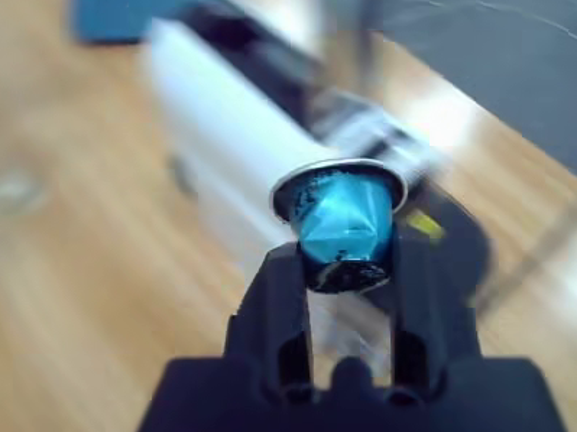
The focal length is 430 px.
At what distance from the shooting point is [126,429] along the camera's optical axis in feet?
1.187

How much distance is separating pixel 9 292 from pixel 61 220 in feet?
0.279

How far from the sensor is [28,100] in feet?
1.874

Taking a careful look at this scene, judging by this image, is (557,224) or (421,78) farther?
(421,78)

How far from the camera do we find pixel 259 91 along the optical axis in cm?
27.3

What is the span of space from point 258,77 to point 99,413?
0.301 metres

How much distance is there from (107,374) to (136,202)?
183 millimetres

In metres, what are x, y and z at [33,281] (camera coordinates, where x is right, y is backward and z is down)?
(-0.238, -0.437, 0.063)

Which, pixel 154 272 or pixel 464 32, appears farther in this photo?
pixel 464 32

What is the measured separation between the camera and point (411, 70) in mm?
629

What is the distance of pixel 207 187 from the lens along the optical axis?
0.354 metres

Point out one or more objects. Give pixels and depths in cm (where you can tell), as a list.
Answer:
- coffee machine (237, 124): 27.9 cm
- blue capsule (337, 217)

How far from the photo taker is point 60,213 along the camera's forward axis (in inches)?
18.93

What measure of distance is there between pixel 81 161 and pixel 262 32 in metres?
0.312

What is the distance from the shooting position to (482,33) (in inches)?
77.57

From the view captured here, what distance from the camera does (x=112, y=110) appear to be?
566mm

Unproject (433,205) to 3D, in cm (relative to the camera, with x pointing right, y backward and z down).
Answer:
(9.9, -28.7, -0.7)

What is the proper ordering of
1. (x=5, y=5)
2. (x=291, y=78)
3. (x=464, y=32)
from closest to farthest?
(x=291, y=78) → (x=5, y=5) → (x=464, y=32)
